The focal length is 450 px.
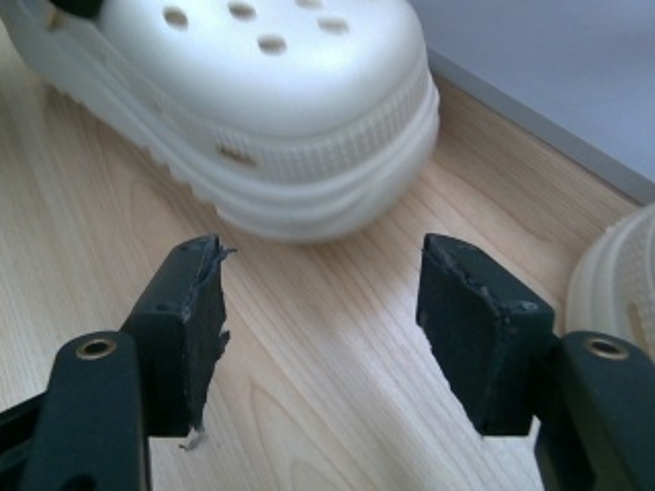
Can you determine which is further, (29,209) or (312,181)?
(29,209)

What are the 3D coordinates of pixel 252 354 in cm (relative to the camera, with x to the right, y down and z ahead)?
(-3.0, 4.4, 17.5)

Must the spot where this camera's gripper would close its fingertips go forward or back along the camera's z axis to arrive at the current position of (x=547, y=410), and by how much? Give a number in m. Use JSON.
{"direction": "back", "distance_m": 0.038}

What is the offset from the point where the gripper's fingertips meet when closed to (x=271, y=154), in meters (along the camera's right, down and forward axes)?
(-0.016, -0.035, 0.025)

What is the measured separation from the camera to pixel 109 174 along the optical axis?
9.10 inches

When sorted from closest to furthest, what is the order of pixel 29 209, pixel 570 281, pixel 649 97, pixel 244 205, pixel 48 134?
pixel 244 205 < pixel 570 281 < pixel 649 97 < pixel 29 209 < pixel 48 134

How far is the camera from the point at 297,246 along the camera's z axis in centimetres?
19.7

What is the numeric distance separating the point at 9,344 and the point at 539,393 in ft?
0.696

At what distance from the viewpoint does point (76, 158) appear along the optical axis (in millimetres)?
240

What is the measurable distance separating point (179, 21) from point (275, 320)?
0.114m

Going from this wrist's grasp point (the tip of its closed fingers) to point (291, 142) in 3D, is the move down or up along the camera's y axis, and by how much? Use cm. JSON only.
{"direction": "up", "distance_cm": 3.8}

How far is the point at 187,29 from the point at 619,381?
5.41 inches

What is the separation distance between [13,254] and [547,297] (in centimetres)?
24.6

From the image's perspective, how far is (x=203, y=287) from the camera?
76mm

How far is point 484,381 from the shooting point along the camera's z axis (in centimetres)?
7.9

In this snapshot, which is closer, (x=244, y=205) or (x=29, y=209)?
(x=244, y=205)

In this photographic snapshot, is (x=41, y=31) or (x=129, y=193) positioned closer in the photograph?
(x=41, y=31)

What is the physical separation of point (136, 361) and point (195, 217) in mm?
156

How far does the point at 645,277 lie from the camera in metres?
0.130

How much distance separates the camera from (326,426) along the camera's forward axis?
160mm

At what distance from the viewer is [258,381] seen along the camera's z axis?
0.557ft

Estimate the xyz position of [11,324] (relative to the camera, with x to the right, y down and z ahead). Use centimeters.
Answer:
(-14.7, 3.7, 19.3)

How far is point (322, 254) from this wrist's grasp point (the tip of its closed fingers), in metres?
0.081

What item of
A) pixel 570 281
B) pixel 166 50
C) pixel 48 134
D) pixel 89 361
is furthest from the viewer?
pixel 48 134

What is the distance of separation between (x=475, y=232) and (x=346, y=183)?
0.240 ft

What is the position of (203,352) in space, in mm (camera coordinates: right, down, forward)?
(-22, 19, 76)

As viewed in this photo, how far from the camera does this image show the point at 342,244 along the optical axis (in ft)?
0.641
